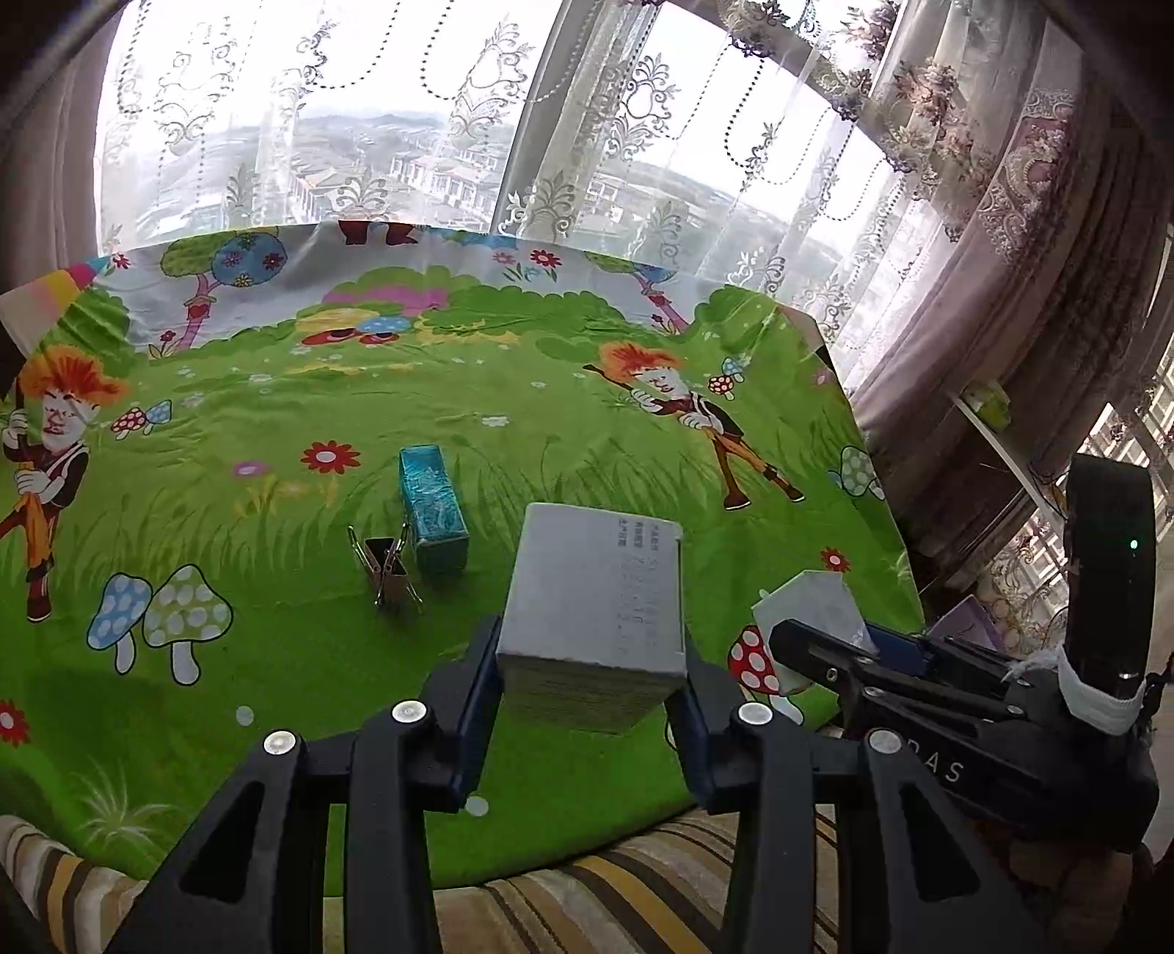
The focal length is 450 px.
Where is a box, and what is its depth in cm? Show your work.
Location: (593, 630)
Endpoints: (506, 607), (683, 632)
Apparent size = √((683 - 506)² + (632 - 607)²) = 179 px
Physical size ≈ 3.8 cm
Depth = focal length × physical size / apparent size = 450 × 3.8 / 179 = 9.6 cm
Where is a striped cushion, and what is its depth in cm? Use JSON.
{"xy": [650, 892], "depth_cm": 11.9}
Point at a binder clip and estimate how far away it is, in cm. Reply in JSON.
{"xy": [381, 561], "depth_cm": 19.9}
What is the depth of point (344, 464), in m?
0.267
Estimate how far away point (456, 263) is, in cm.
49.2
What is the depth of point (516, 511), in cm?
28.2
